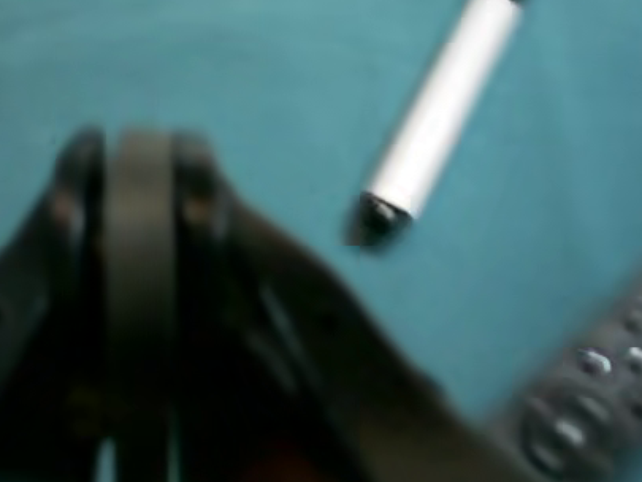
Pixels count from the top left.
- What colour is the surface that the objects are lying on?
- Teal, or blue-green
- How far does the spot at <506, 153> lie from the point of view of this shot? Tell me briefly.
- Roughly 333 millimeters.
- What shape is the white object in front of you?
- Long, thin and straight
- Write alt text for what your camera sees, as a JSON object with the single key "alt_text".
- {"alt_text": "Blurry view past a dark gripper of a white, marker-like stick with dark ends on a teal surface, with part of a grey object with buttons at the lower right."}
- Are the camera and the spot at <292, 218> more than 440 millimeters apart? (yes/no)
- no
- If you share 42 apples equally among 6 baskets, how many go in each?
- Each basket gets 7 apples.
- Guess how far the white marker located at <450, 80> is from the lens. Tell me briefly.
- 329 millimeters.
